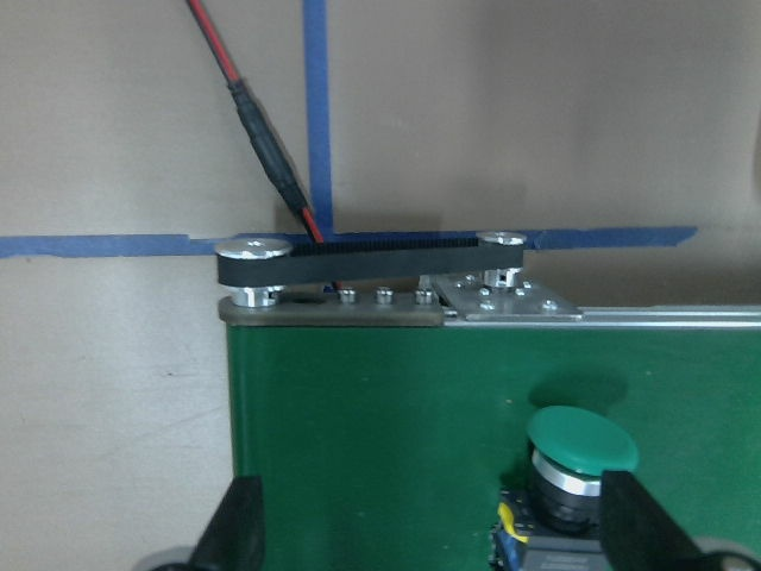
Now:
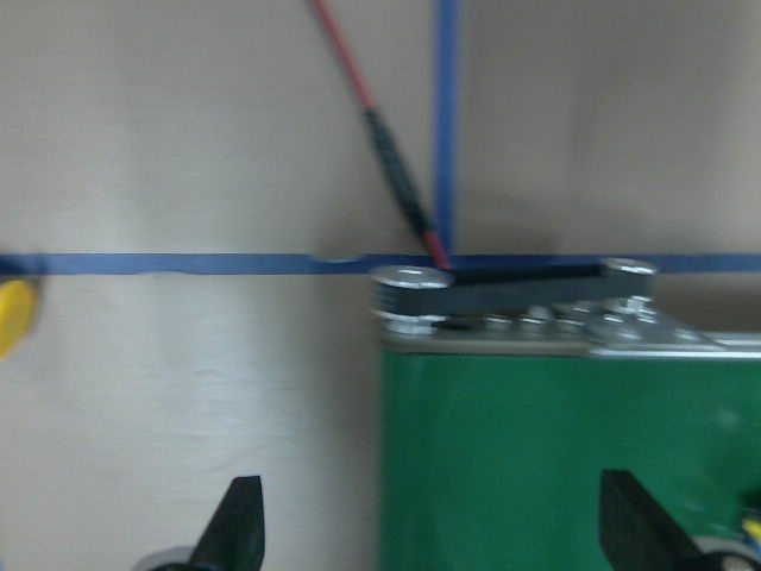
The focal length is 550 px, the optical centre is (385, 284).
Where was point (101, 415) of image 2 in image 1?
out of view
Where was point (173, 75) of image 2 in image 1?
out of view
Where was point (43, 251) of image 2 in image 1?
out of view
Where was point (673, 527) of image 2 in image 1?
on the gripper
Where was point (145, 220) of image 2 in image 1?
out of view
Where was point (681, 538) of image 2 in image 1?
on the gripper
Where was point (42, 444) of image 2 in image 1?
out of view
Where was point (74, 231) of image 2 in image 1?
out of view
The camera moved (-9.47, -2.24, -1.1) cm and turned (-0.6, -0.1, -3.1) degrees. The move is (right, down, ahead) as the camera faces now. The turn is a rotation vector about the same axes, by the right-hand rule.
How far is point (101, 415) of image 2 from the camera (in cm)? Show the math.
Match in image 1: out of view, so can't triangulate
Estimated depth ≈ 28.5 cm
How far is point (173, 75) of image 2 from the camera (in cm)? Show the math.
Match in image 1: out of view, so can't triangulate
Estimated depth ≈ 24.5 cm
